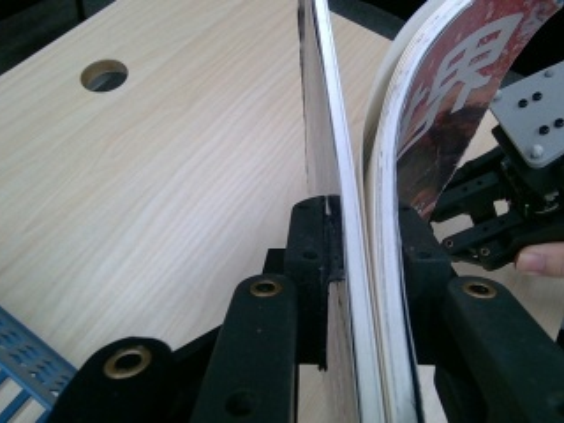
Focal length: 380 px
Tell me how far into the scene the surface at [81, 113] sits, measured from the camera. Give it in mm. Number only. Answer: 418
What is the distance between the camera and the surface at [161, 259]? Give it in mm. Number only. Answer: 342
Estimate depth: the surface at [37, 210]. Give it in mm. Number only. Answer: 366
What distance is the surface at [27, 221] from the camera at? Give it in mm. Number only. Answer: 361
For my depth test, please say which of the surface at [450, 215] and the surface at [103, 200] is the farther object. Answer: surface at [103, 200]
